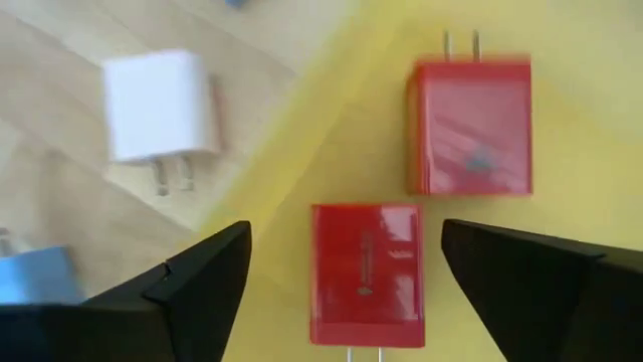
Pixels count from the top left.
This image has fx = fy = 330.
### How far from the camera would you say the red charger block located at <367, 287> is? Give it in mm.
Roughly 117 millimetres.

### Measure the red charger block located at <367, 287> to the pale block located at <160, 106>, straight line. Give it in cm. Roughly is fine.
That's roughly 11 centimetres.

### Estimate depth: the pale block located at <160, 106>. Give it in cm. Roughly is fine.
That's 14 centimetres.

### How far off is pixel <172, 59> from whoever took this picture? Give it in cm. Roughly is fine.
Close to 14 centimetres.

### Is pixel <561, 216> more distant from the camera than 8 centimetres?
Yes.

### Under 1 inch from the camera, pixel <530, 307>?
No.

